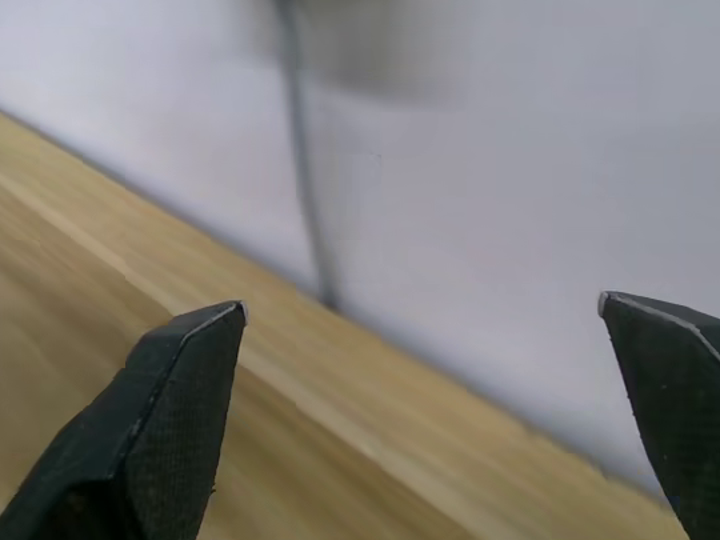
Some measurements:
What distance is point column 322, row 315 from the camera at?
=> 26.2 cm
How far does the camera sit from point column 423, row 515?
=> 19.3 cm
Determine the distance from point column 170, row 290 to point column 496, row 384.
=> 17.5 cm
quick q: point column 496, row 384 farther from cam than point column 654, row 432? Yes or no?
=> yes
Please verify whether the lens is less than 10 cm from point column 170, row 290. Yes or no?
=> no
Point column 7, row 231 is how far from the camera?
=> 31.8 cm
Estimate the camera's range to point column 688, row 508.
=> 7.3 cm
